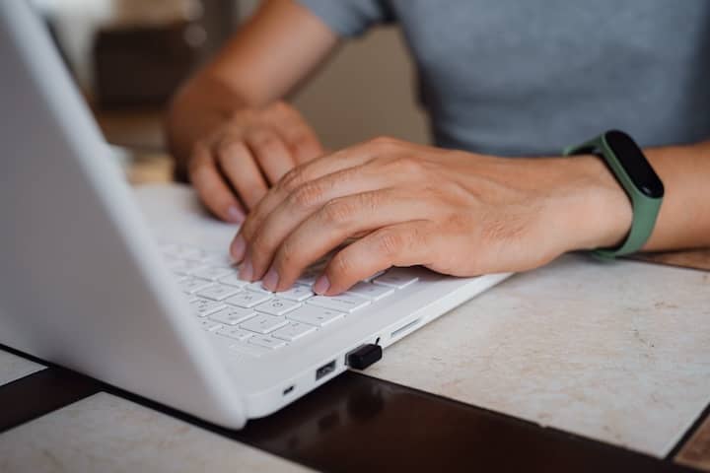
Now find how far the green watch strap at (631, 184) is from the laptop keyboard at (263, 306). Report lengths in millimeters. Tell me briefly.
Approximately 209 millimeters.
